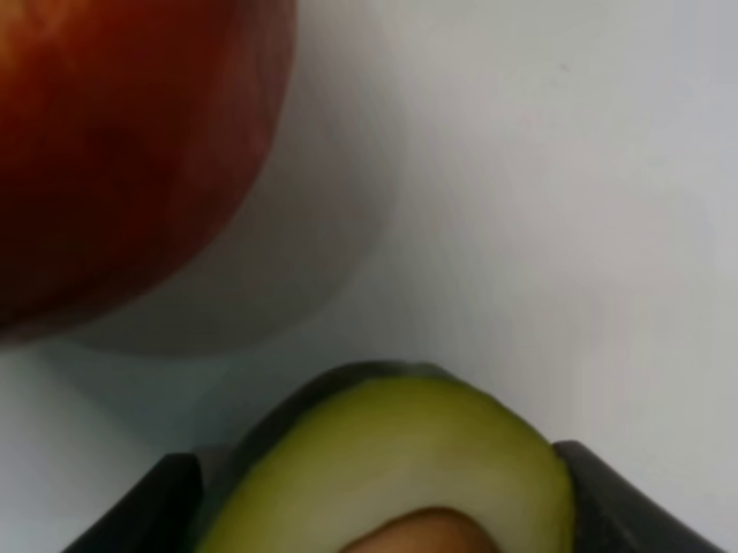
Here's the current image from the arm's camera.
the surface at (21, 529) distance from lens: 6 in.
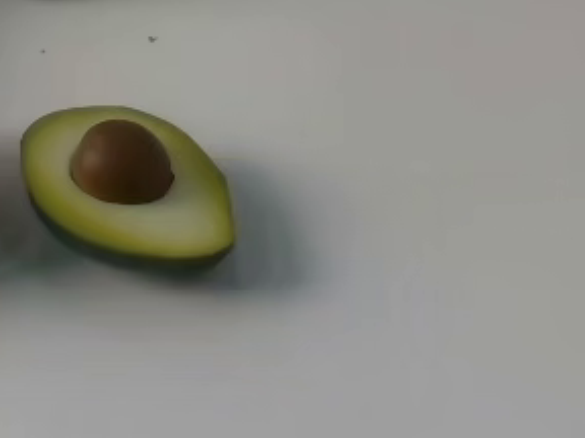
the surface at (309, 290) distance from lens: 18 in.
